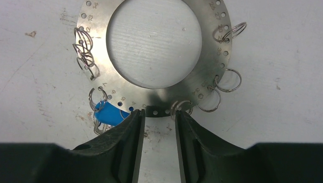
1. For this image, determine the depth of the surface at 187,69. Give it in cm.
16.9 cm
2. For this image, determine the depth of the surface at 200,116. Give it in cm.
17.6 cm
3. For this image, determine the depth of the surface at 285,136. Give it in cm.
17.5 cm
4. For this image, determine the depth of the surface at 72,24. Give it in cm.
16.7 cm
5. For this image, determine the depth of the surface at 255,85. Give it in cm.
16.9 cm
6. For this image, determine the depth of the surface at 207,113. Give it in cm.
17.5 cm
